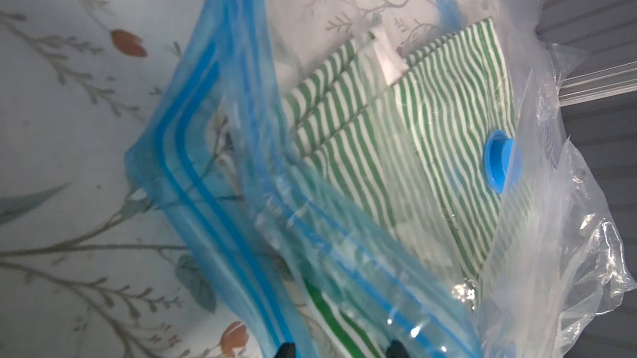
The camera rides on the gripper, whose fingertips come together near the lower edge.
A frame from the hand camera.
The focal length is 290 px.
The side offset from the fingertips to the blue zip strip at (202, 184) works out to 5 cm left.
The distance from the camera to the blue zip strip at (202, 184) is 11 cm.
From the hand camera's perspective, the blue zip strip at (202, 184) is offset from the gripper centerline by 4 cm up.
